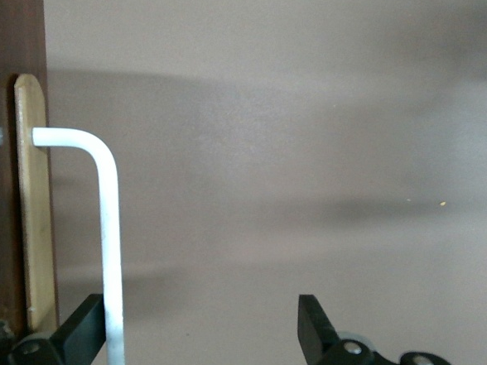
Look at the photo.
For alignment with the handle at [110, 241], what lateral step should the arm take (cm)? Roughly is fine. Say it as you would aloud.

left three centimetres

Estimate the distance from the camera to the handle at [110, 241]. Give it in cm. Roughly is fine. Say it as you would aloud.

twelve centimetres

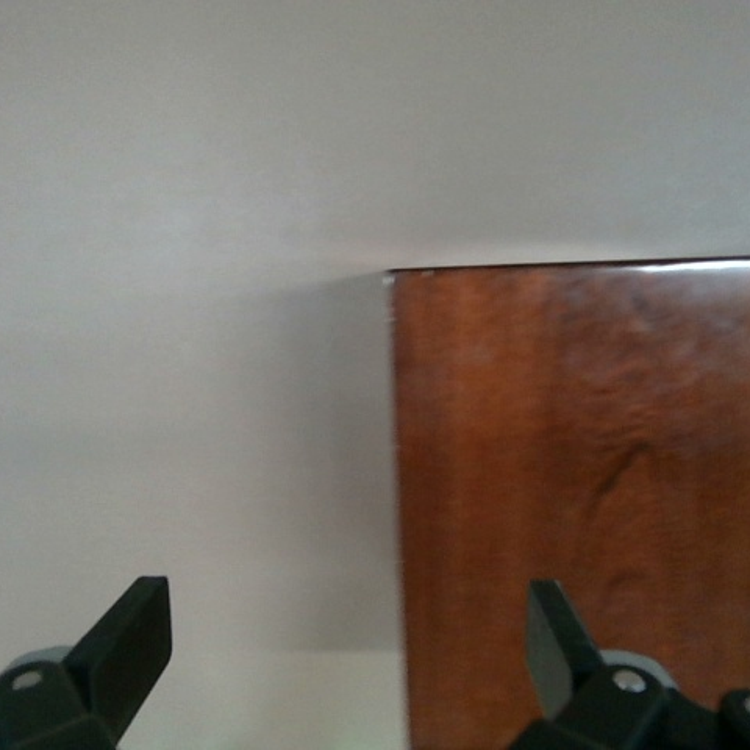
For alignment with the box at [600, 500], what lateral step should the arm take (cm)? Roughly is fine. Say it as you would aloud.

right fifteen centimetres

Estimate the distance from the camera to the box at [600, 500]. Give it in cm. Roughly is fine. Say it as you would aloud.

thirty-nine centimetres

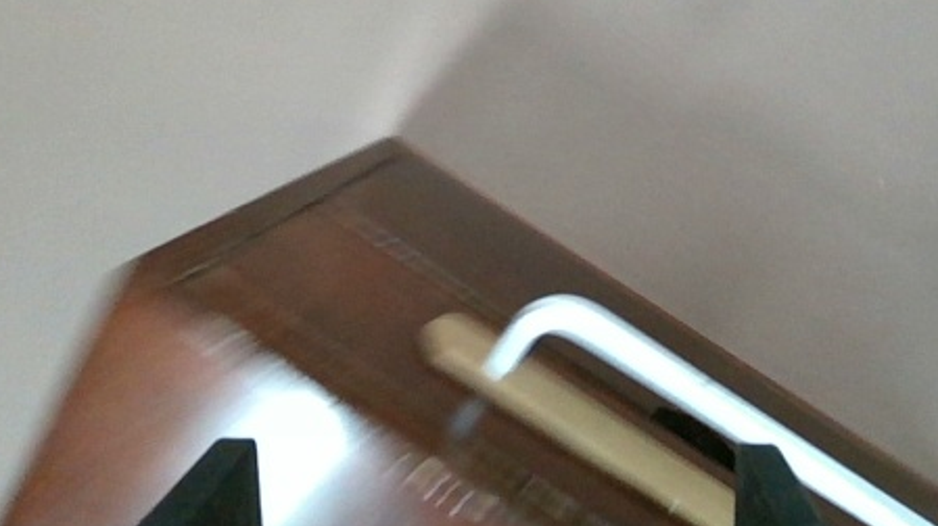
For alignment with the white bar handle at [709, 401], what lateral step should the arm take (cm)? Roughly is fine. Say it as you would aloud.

right six centimetres

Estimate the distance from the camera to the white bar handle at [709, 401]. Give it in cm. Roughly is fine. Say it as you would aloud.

twenty-four centimetres

